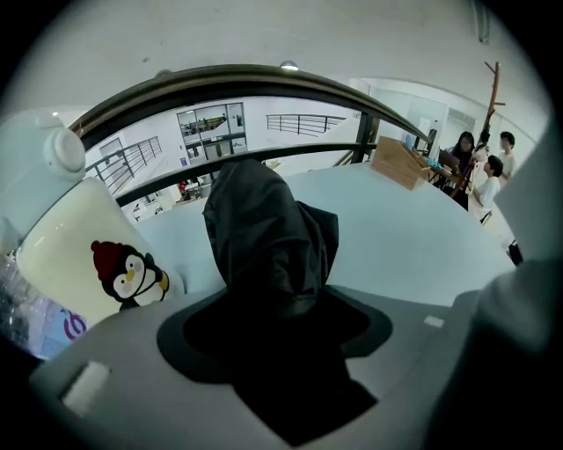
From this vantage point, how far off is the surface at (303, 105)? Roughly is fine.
13 ft

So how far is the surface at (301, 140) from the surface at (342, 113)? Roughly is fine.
7 ft

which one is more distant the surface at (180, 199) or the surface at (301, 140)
the surface at (180, 199)

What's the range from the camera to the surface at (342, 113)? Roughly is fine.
10 ft

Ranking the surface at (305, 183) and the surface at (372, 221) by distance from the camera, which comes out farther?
the surface at (305, 183)

